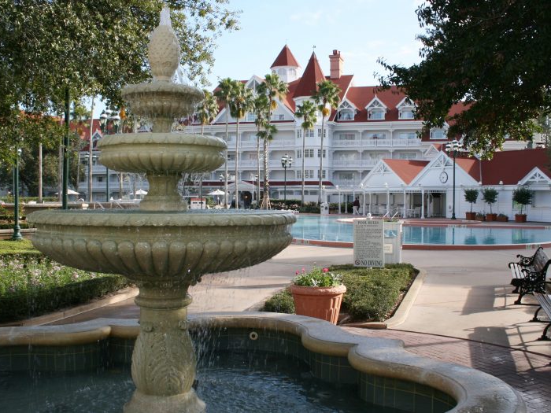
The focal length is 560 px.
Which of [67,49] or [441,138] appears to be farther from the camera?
[441,138]

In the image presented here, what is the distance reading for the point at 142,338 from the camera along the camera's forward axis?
5.19m

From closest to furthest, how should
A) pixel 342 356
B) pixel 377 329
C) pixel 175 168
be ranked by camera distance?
pixel 175 168 < pixel 342 356 < pixel 377 329

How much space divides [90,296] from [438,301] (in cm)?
717

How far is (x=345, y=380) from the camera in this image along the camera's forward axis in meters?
6.55

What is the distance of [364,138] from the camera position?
7167cm

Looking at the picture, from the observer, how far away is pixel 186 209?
5.28 meters

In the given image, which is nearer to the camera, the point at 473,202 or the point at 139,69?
the point at 139,69

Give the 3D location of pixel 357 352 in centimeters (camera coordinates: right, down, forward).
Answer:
(89, 158, 611)

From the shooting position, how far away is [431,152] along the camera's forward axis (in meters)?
61.7

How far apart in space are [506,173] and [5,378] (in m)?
46.0

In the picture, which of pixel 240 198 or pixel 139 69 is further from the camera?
pixel 240 198

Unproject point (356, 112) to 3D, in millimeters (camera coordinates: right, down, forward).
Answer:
(10266, -12006, 71456)

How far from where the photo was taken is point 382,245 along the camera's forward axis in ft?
47.5

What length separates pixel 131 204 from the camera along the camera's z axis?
44100 mm

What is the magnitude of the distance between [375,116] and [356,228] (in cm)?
5859

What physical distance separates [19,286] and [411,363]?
24.8ft

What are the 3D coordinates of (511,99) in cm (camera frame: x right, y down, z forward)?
(502, -228, 1187)

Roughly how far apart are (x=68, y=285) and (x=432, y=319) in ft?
22.5

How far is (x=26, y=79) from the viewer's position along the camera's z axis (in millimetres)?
11987

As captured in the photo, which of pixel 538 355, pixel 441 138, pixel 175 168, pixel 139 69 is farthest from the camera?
pixel 441 138

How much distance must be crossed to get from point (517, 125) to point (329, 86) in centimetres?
4692

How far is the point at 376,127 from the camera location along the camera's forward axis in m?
69.9
